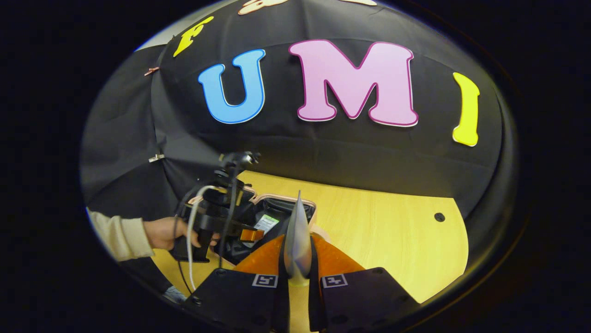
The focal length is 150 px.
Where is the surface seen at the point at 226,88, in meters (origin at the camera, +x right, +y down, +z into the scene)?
(-0.264, -0.358, 0.436)

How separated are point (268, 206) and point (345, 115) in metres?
0.432

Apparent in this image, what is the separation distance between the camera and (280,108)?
0.444 meters

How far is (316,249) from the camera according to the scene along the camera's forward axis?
106 mm

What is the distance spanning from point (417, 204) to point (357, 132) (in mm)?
418

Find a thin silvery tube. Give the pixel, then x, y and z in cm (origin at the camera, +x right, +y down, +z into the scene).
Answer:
(298, 240), at (0.2, 6.1, 10.3)

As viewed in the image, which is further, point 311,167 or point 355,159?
point 311,167

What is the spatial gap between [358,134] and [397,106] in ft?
0.535

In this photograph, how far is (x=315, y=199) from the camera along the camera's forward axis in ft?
1.865

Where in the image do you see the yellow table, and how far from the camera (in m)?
(383, 240), 0.340 m

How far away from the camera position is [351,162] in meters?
0.495

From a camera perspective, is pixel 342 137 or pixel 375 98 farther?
pixel 342 137

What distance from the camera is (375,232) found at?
1.236 feet

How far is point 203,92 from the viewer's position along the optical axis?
44.7cm

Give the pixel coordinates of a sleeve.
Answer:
[122,235]

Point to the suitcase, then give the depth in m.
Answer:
[276,204], 0.495 m

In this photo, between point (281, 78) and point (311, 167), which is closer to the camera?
point (281, 78)

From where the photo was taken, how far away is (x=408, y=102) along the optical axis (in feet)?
0.922

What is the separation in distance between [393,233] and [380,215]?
9.7 centimetres

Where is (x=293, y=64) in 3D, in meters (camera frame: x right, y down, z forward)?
(-0.008, -0.362, 0.333)

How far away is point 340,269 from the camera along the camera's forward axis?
2.88 inches
